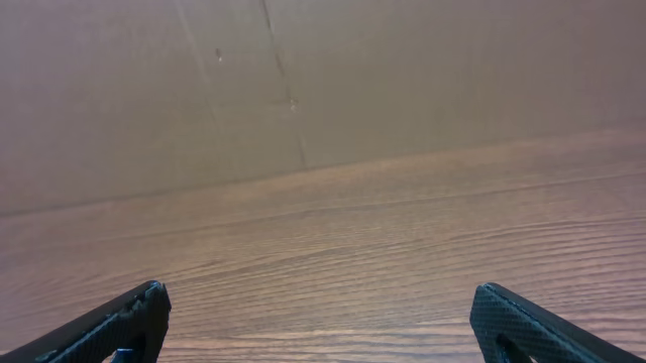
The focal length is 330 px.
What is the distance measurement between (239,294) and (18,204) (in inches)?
28.85

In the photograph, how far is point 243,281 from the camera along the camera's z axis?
38.9 centimetres

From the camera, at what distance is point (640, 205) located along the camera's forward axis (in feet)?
1.20

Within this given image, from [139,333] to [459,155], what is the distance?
22.50 inches

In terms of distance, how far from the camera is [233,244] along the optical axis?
1.528ft

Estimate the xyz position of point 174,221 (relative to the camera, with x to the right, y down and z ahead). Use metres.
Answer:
(-0.255, 0.072, 0.570)

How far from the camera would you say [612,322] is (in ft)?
0.84

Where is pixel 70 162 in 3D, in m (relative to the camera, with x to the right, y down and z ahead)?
(-0.534, -0.037, 0.693)

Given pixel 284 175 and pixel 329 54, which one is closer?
pixel 329 54

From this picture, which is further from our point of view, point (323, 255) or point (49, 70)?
point (49, 70)

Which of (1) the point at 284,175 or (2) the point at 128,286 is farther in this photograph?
(1) the point at 284,175

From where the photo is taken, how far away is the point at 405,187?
514 mm

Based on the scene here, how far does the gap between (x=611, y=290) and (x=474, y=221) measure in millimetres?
143

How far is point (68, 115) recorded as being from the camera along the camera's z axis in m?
0.64

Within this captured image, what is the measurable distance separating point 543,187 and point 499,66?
0.21m

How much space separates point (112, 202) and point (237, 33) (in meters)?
0.47

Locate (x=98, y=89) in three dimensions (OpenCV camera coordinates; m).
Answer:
(-0.415, -0.170, 0.608)

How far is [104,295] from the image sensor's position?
0.42 m

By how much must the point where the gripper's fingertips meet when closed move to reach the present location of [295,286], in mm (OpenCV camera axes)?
(-27, 84, 270)

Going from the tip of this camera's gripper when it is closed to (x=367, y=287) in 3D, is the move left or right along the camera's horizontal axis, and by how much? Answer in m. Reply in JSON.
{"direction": "right", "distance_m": 0.050}

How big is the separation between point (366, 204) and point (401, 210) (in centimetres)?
5.5

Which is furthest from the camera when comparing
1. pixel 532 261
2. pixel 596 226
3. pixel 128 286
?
pixel 128 286

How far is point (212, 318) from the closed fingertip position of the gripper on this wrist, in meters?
0.30

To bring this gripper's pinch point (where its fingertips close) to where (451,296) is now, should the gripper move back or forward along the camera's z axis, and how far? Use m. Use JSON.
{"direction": "forward", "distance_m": 0.214}

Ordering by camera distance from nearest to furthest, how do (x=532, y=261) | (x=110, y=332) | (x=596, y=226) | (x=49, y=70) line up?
(x=110, y=332) → (x=532, y=261) → (x=596, y=226) → (x=49, y=70)

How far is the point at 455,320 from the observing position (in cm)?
28.6

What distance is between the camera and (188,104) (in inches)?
23.92
